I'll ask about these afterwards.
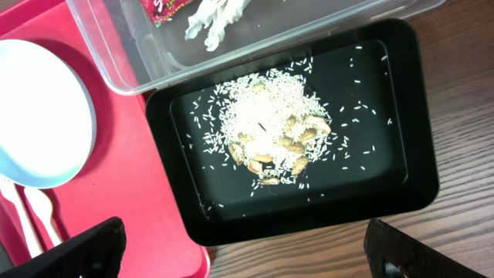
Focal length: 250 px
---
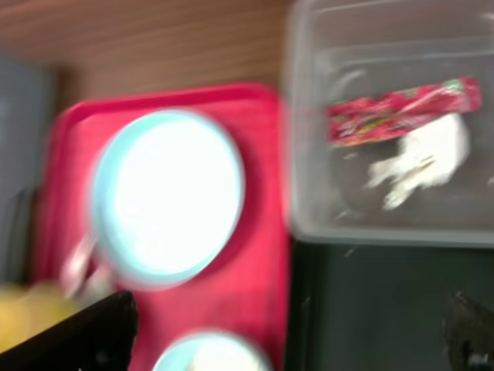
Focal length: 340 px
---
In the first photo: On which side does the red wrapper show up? left
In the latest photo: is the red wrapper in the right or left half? right
